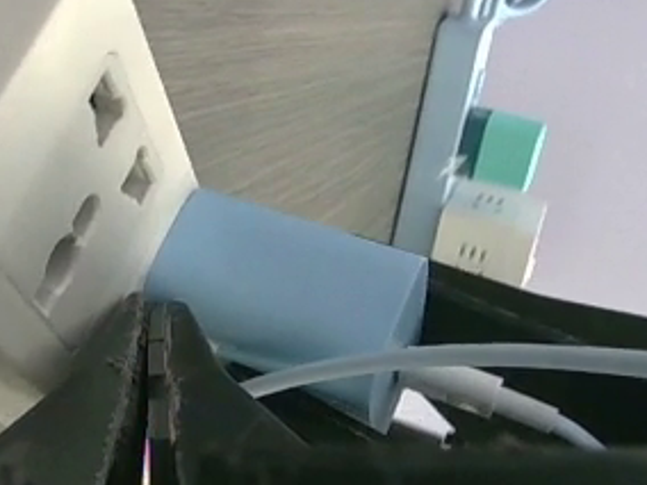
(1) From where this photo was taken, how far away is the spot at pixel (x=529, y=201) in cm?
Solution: Approximately 58.5 centimeters
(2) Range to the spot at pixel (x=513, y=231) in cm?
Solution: Approximately 57.0 centimeters
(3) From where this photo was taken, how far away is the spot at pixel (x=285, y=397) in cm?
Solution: Approximately 15.3 centimeters
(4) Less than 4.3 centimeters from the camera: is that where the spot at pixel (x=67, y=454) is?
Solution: No
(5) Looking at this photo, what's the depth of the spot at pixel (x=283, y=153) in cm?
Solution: Approximately 31.7 centimeters
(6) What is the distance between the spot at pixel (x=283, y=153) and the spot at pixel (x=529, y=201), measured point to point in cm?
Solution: Approximately 30.2 centimeters
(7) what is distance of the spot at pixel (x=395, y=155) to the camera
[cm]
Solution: Approximately 53.2 centimeters
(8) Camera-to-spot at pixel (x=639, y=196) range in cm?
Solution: Approximately 78.2 centimeters
